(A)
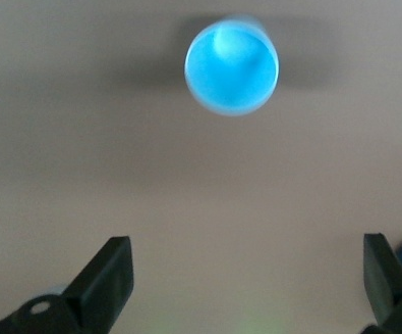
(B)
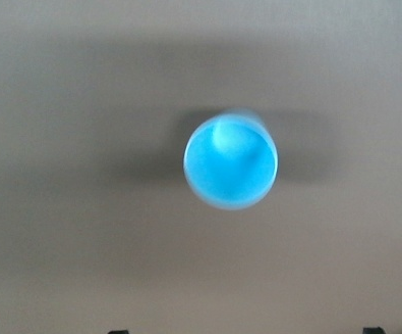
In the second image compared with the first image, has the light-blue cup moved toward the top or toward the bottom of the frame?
Toward the bottom

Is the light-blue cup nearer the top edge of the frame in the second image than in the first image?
No

